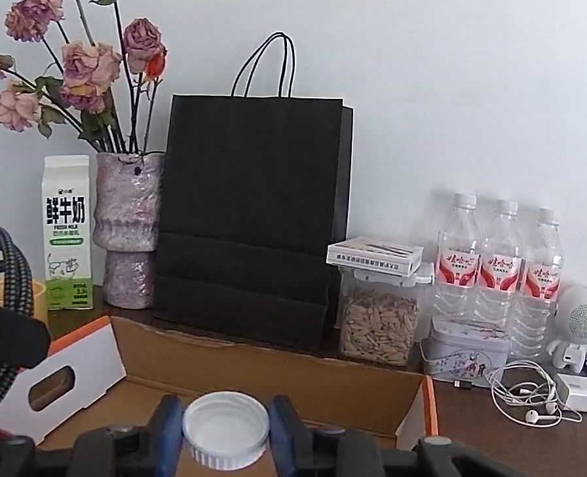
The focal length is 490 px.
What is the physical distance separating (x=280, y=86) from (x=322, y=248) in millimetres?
260

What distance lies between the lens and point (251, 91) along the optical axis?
724 millimetres

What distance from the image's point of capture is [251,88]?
0.72m

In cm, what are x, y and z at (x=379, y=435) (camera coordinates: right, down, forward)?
(8.5, 18.2, 42.8)

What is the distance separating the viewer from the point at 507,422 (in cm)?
47.5

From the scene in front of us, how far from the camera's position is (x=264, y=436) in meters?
0.14

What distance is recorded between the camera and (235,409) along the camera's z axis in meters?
0.14

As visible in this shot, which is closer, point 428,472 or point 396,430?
point 428,472

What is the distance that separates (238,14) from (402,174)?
35.7 cm

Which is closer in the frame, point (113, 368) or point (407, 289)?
point (113, 368)

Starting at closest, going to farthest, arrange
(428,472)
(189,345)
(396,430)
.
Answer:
(428,472), (396,430), (189,345)

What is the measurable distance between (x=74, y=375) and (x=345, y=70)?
1.800 ft

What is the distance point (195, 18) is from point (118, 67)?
20.0cm

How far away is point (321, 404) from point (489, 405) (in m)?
0.22

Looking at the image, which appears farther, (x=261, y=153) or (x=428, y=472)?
(x=261, y=153)

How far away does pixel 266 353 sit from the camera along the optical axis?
0.45 m

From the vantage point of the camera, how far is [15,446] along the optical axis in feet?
0.25

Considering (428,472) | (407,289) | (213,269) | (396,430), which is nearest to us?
(428,472)

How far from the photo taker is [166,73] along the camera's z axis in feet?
2.50

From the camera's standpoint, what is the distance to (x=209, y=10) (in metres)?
0.73

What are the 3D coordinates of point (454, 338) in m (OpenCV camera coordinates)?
(0.200, 0.116, 0.565)

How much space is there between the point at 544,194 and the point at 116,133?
2.047ft

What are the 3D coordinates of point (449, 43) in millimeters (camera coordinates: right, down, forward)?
(231, -285, 646)
